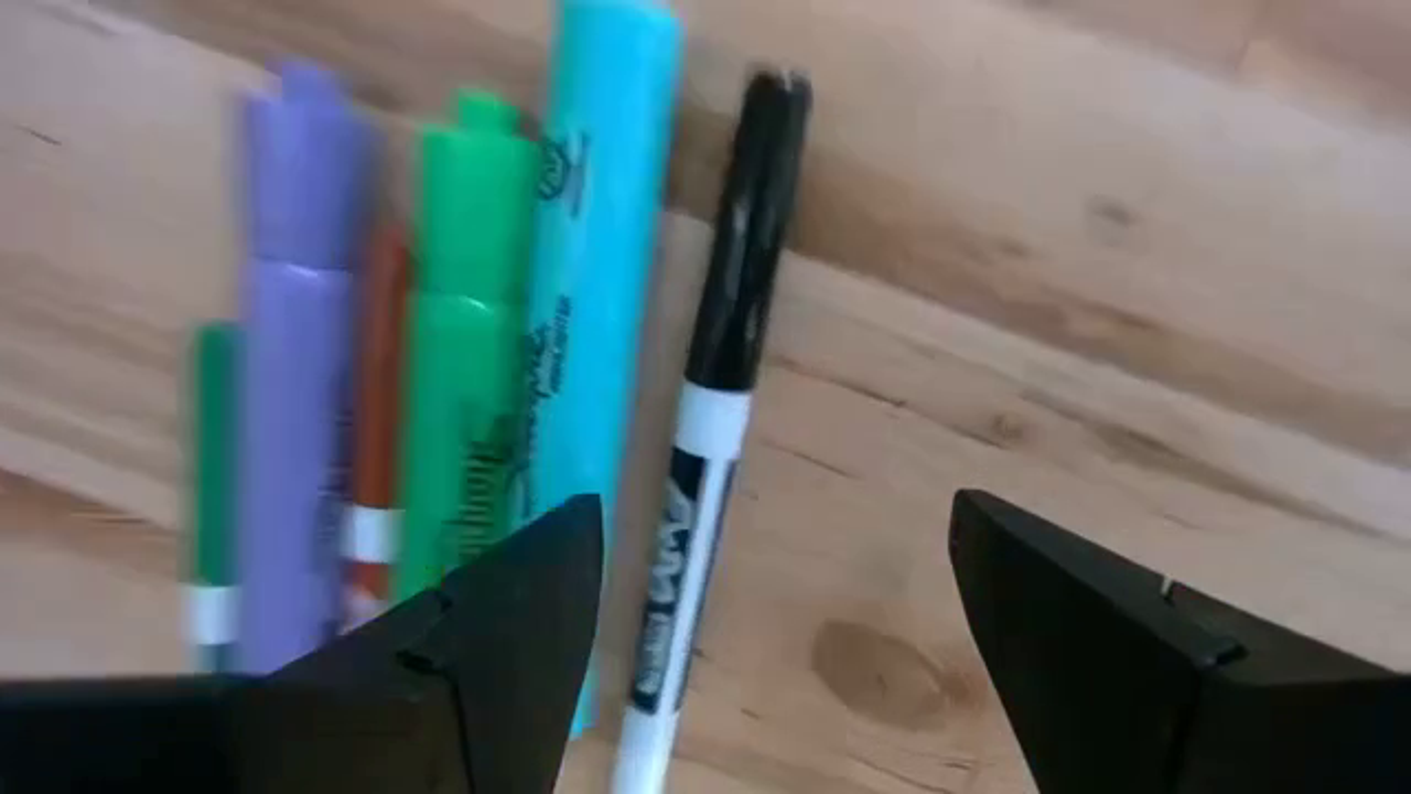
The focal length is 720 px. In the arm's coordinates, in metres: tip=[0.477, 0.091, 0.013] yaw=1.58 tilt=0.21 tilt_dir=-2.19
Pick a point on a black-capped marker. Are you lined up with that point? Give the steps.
Black-capped marker: pixel (704, 497)
Spot straight below the gripper: (793, 482)
Gap right in the picture ≈ -0.014 m
Gap up in the picture ≈ 0.000 m
Picture right, in the arm's axes = (cos(yaw), sin(yaw)) = (cos(1.58), sin(1.58)) = (-0.009, 1.000)
Picture up, in the arm's axes = (-sin(yaw), cos(yaw)) = (-1.000, -0.009)
Move = gap right · picture right + gap up · picture up = -0.014 · (-0.009, 1.000) + 0.000 · (-1.000, -0.009) = (0.000, -0.014) m
New position = tip + move = (0.477, 0.091) + (0.000, -0.014) = (0.477, 0.077) m
Length of the move = √(0.000² + (-0.014)²) = 0.014 m
Lined up (within 0.02 m)? 0.014 < 0.02, so yes
